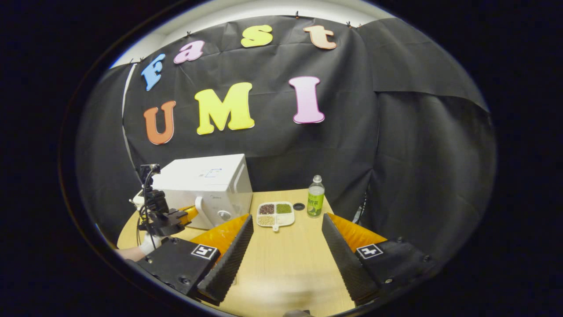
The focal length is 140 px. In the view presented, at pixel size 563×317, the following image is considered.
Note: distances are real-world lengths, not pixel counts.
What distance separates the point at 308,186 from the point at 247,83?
78.4 cm

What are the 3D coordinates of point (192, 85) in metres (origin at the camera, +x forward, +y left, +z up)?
(0.604, 0.556, 0.526)

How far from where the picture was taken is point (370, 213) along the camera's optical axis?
0.85m

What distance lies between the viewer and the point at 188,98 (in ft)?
2.08

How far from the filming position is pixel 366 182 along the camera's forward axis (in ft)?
2.88

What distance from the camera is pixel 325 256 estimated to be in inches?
13.60

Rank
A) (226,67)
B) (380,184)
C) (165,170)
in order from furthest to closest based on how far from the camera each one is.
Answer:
(380,184) → (226,67) → (165,170)

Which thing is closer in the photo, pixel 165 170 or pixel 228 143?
pixel 165 170

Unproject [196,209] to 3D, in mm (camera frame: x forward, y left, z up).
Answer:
(360, 272, -170)

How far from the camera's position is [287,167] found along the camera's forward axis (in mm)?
834

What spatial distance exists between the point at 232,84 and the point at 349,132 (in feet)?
2.40

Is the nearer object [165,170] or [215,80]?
[165,170]

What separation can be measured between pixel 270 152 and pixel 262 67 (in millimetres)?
569

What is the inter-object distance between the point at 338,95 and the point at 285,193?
0.68m

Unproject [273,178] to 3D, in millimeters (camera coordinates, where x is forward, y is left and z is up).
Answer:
(857, 60, -112)

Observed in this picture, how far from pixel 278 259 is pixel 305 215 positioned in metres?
0.26

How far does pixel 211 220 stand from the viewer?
0.42m

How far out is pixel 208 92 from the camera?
2.117 ft

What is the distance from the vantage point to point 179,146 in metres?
0.73

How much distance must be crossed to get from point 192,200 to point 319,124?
0.72 metres

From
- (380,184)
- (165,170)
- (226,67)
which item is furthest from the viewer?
(380,184)

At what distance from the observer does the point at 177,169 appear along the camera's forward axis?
51.0cm
